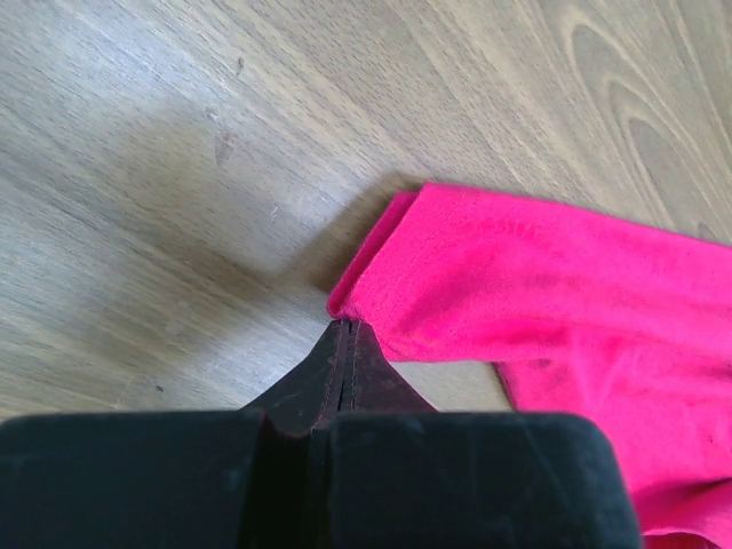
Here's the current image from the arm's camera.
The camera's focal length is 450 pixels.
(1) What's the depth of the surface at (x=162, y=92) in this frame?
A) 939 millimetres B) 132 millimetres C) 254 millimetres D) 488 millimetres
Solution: B
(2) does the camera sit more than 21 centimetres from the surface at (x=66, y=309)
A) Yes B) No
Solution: B
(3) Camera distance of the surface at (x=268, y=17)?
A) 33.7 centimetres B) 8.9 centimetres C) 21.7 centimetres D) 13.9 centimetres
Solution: D
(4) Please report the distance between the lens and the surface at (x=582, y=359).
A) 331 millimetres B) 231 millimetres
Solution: B
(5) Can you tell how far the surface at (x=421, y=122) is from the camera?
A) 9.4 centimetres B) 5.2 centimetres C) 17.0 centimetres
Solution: C
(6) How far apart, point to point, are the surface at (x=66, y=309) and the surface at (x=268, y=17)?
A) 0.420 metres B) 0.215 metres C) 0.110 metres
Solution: C
